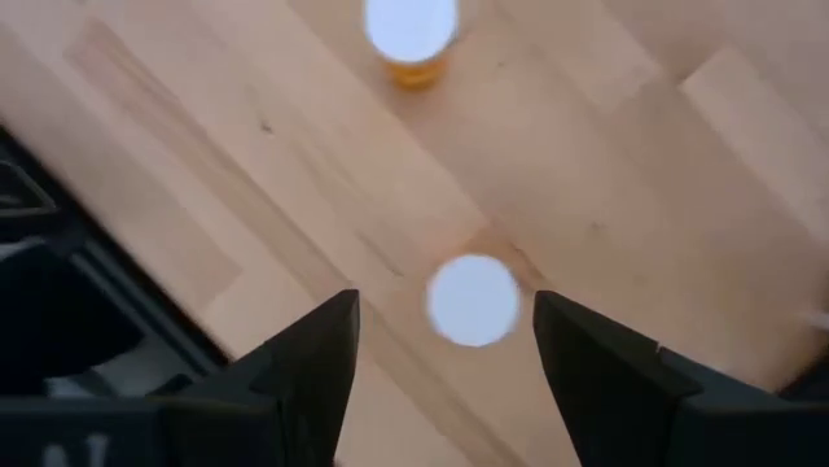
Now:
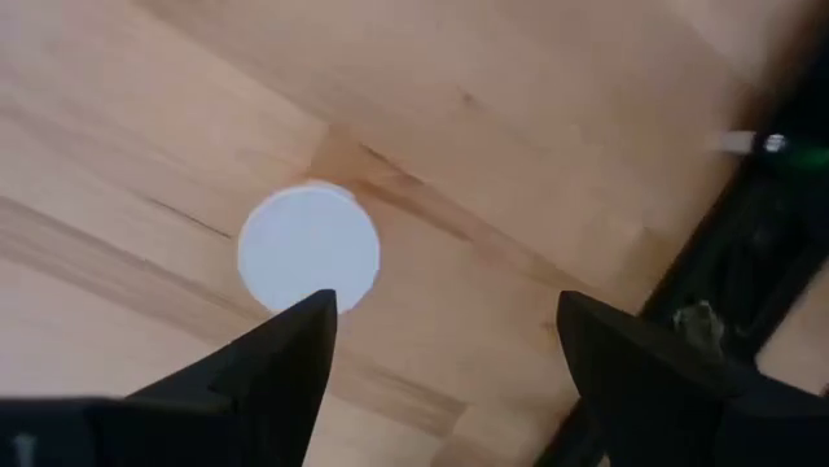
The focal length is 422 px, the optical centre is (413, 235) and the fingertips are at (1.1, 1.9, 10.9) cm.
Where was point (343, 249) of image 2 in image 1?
[492, 304]
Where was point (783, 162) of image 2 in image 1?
out of view
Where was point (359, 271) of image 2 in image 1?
[497, 322]
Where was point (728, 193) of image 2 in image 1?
[820, 361]
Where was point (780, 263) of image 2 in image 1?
out of view
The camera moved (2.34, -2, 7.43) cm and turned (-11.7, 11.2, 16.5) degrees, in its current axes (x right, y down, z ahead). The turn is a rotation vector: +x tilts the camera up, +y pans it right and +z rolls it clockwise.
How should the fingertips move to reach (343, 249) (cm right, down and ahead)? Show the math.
In image 1: (492, 304)
Lens distortion: small
Without the rotation = (492, 304) rotated by (11.7, -11.2, -16.5) degrees = (413, 205)
Parallax in x = 413 - 343 = 70 px
Pixels from centre = 413 - 413 = 0 px
Depth = (focal length · move right - pixels from centre · move ahead) / parallax = (422 · 2.34 - 0 · 7.43) / 70 = (987.48 - 0) / 70 = 987.48 / 70 = 14.1 cm
Right of the camera = (x - centre x) · depth / focal length = (343 - 413) · 14.1 / 422 = -2.3 cm
Down from the camera = (y - centre y) · depth / focal length = (249 - 235) · 14.1 / 422 = 0.5 cm
From the fingertips = (right, down, depth) - fingertips = (-2.3, 0.5, 14.1) - (1.1, 1.9, 10.9) = (-3.4, -1.4, 3.2) cm
Would the fingertips close on that exact spot? no
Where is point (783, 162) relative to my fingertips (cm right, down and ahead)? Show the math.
In image 1: out of view, so can't triangulate
Depth by eye ≈ 22.4 cm
Right of the camera ≈ 19.9 cm
Down from the camera ≈ -3.9 cm
From the fingertips = (right, down, depth) - fingertips = (19.9, -3.9, 22.4) - (1.1, 1.9, 10.9) = (18.8, -5.8, 11.5) cm
Would the fingertips close on that exact spot? no
